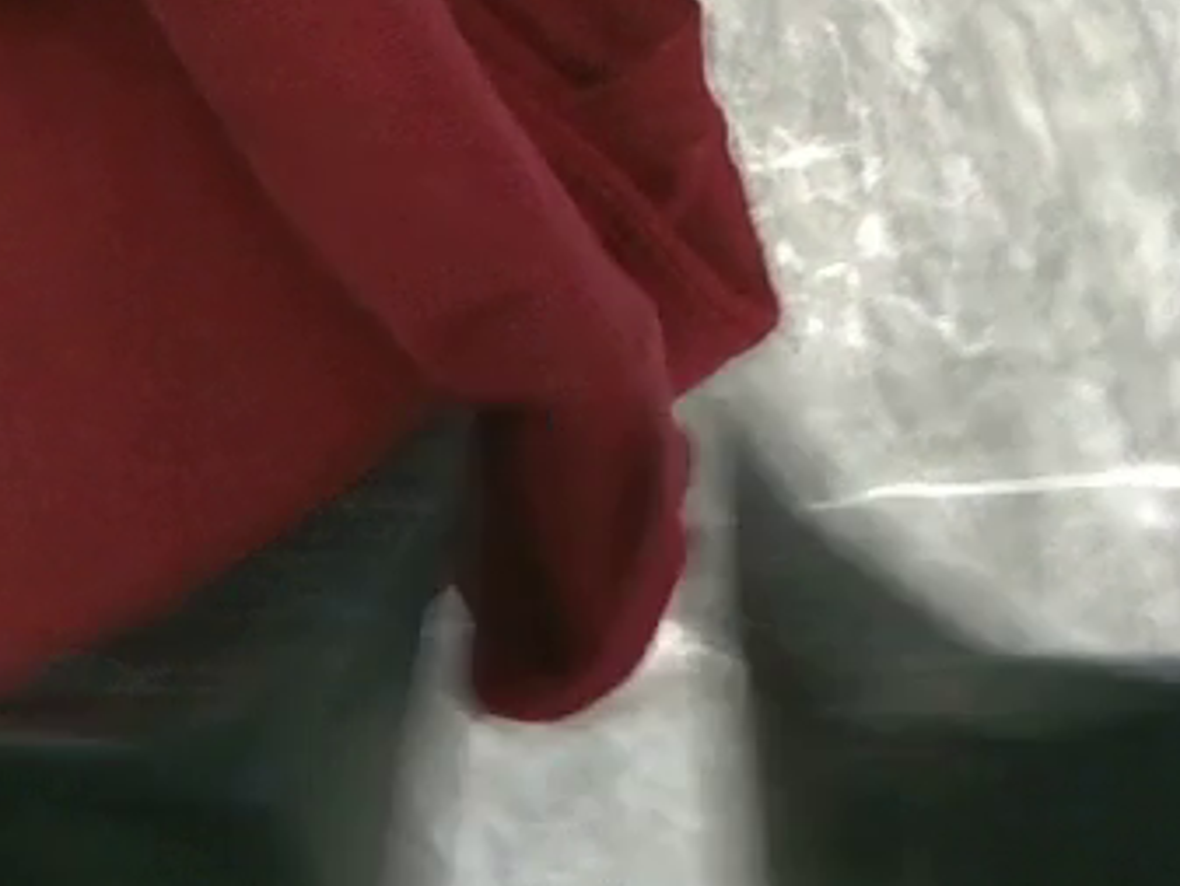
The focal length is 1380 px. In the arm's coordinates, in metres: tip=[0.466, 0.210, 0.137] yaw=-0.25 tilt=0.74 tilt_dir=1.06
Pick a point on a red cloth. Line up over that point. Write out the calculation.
Red cloth: pixel (15, 166)
Going straight down, the gripper lands at: (540, 366)
Offset right in the picture ≈ -0.075 m
Offset up in the picture ≈ 0.020 m
Picture right, in the arm's axes = (cos(yaw), sin(yaw)) = (cos(-0.25), sin(-0.25)) = (0.969, -0.247)
Picture up, in the arm's axes = (-sin(yaw), cos(yaw)) = (0.247, 0.969)
Move = offset right × picture right + offset up × picture up = -0.075 × (0.969, -0.247) + 0.020 × (0.247, 0.969) = (-0.068, 0.038) m
New position = tip + move = (0.466, 0.210) + (-0.068, 0.038) = (0.398, 0.248) m
Distance to move = √((-0.068)² + 0.038²) = 0.078 m
Lined up to begin with (within 0.02 m)? 0.078 ≥ 0.02, so no
